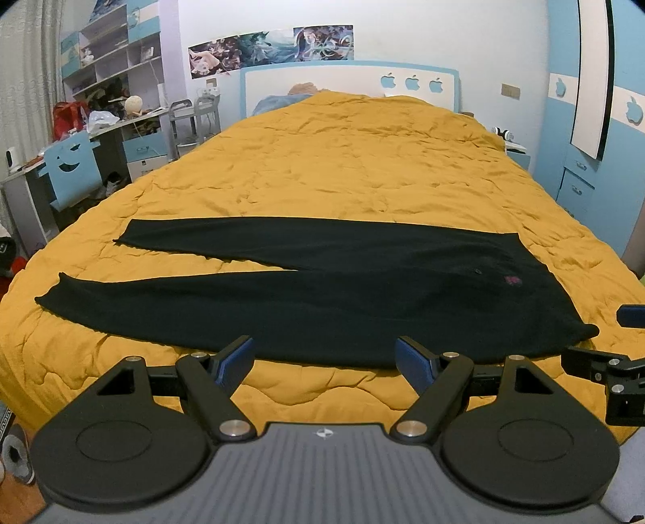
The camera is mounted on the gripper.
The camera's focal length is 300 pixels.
pixel (115, 226) camera range - 61.8 cm
pixel (474, 309) camera range - 37.4 cm
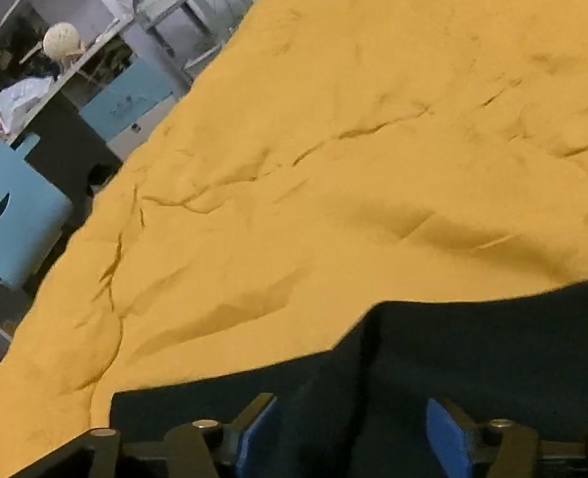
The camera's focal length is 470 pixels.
pixel (19, 272) camera range - 133.8 cm
pixel (96, 139) camera range - 184.4 cm
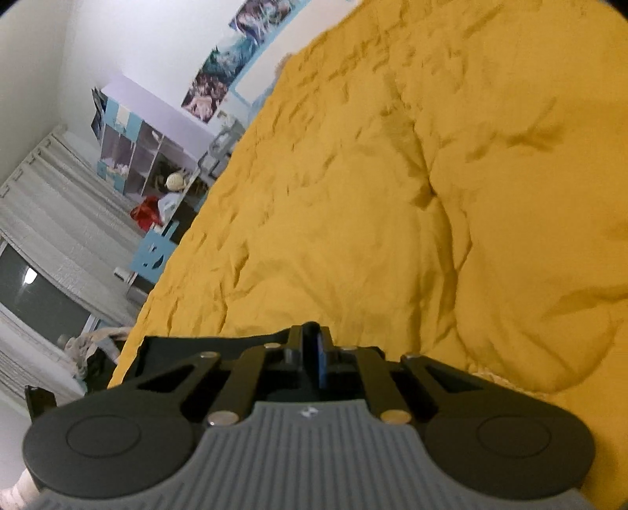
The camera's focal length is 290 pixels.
pixel (399, 29) camera range - 64.6 cm
pixel (384, 338) camera range - 14.4 cm
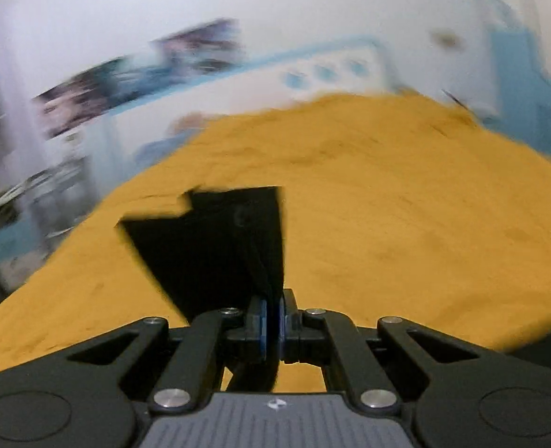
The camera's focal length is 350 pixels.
pixel (233, 125) camera range - 141.7 cm
pixel (207, 9) camera range - 156.3 cm
